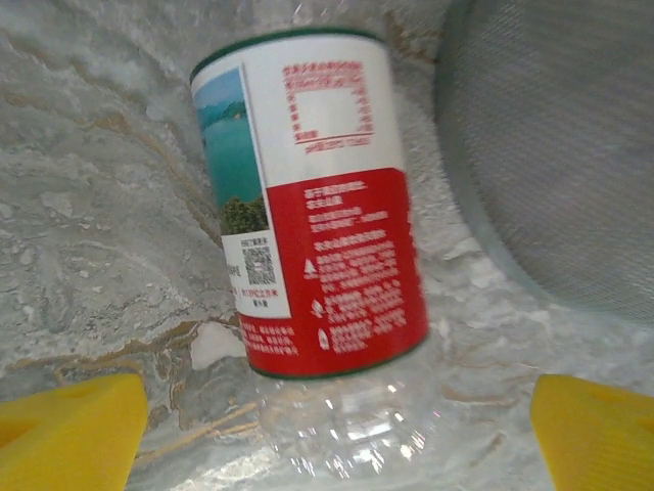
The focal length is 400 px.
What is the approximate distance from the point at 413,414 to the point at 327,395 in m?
0.045

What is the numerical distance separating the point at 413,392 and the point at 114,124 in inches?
6.59

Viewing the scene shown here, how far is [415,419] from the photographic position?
0.188 meters

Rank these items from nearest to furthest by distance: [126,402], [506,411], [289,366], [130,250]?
[126,402]
[289,366]
[130,250]
[506,411]

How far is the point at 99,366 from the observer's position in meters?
0.145

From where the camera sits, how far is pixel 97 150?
0.463 ft

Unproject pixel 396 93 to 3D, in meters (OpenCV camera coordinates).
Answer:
(0.029, -0.067, 0.176)

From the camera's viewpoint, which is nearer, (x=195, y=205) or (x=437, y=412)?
(x=195, y=205)

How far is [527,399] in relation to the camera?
0.687 ft

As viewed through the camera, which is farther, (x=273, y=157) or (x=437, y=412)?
(x=437, y=412)

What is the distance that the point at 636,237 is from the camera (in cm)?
12.5

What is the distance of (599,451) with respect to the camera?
0.070 meters

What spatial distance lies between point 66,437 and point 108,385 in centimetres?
1.4

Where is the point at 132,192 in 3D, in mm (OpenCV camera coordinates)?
(-73, -19, 145)

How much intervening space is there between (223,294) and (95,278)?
4.5 centimetres

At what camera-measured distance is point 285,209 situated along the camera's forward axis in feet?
0.337

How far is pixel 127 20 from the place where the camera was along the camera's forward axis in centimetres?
14.2

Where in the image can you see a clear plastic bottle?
(317,205)
